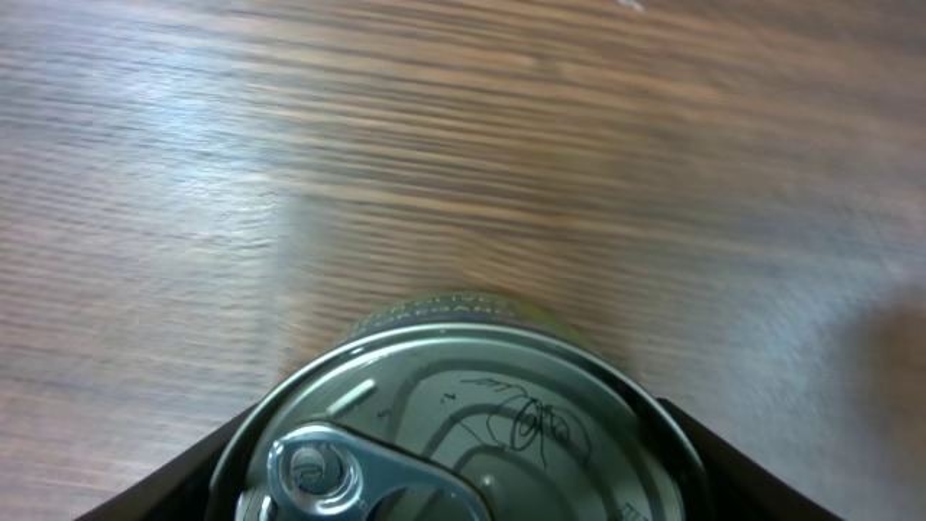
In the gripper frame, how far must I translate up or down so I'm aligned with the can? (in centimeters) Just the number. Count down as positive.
-1.4
